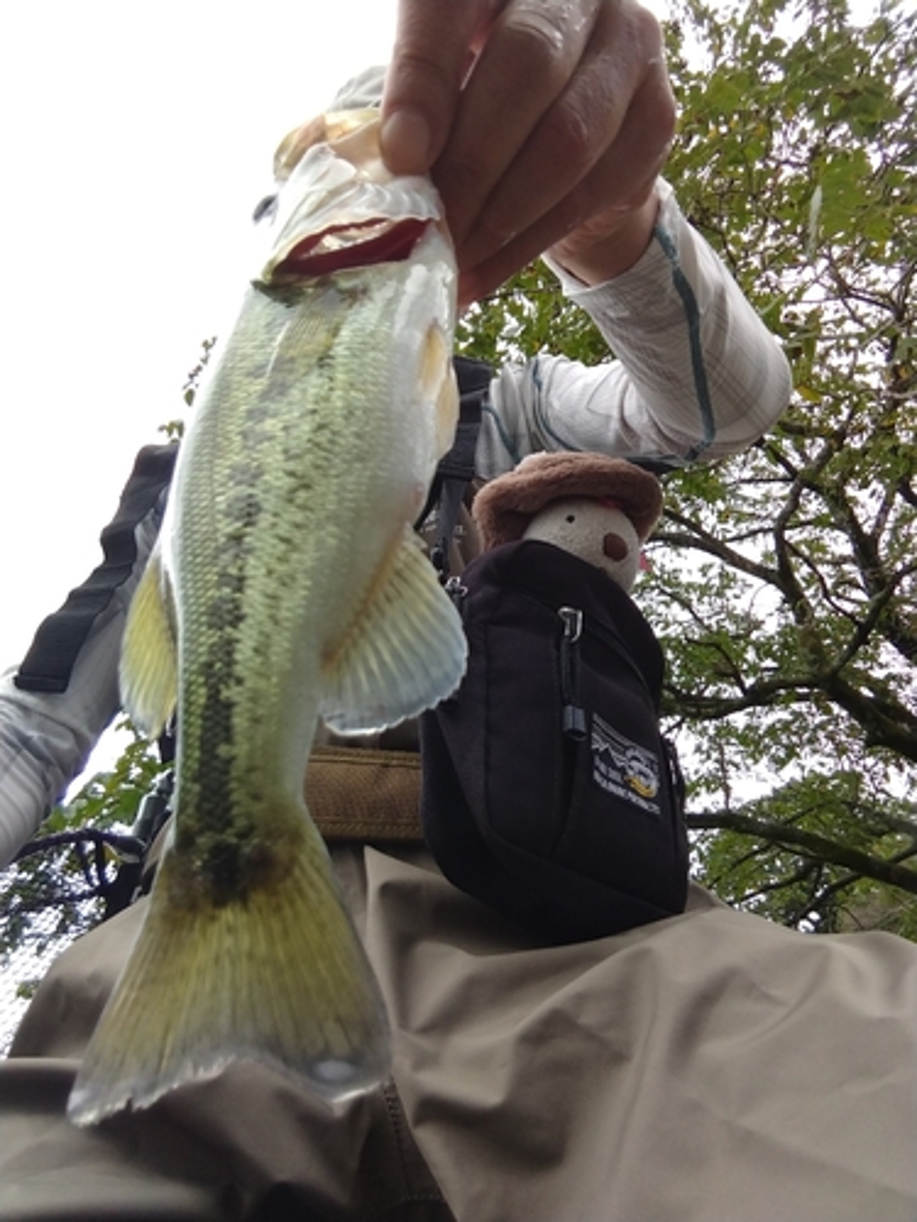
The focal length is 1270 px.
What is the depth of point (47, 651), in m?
0.652
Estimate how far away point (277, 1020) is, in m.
0.344
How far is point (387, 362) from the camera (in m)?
0.421
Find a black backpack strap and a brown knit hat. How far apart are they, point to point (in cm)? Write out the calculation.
Black backpack strap: at (101, 580), depth ≈ 67.7 cm
Brown knit hat: at (558, 485), depth ≈ 64.7 cm
Offset across the image ≈ 24.6 cm
Depth offset = 67.7 - 64.7 = 3.0 cm
Distance = sqrt(offset across the image^2 + depth offset^2) = sqrt(24.6^2 + 3.0^2) = 24.8 cm
